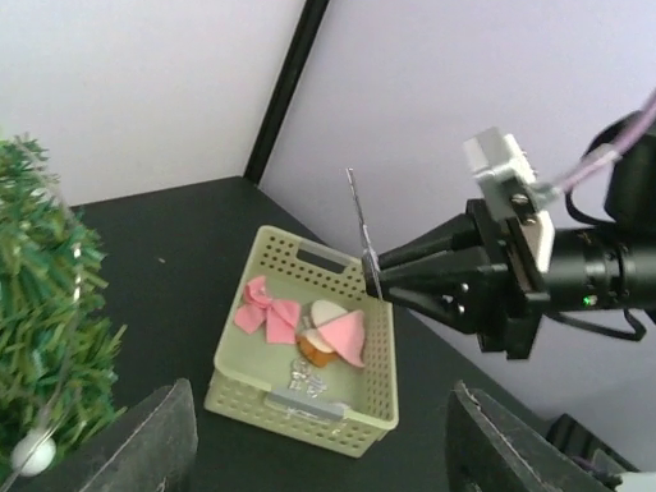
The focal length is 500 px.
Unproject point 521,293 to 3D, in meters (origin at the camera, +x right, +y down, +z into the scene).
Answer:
(0.113, 0.028, 0.293)

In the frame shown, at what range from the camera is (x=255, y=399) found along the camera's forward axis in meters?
0.53

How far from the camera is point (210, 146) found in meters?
0.93

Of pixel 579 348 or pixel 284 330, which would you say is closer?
pixel 284 330

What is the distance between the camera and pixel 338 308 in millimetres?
764

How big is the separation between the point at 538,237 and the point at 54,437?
282 millimetres

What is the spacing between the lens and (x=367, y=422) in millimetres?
534

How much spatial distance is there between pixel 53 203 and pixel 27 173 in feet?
0.07

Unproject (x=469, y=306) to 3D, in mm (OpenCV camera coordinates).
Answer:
(92, 39, 325)

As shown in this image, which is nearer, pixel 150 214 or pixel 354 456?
pixel 354 456

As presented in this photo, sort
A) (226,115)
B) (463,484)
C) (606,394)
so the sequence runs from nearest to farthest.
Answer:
(463,484) → (606,394) → (226,115)

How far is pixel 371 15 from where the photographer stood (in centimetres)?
84.1

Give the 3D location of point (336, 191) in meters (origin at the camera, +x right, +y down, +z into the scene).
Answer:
(0.017, -0.106, 0.964)

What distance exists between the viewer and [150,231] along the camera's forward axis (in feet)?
2.48

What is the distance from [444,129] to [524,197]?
0.57 metres

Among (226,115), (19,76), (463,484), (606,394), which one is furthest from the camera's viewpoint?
(226,115)

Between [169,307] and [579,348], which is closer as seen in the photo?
[169,307]

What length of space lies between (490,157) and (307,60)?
0.73m

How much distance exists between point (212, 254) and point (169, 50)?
310 millimetres

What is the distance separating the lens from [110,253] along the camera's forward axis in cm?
68.8

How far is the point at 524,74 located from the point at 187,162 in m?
0.58

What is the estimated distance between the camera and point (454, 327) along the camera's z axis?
1.109ft

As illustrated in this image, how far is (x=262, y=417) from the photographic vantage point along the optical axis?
0.55m
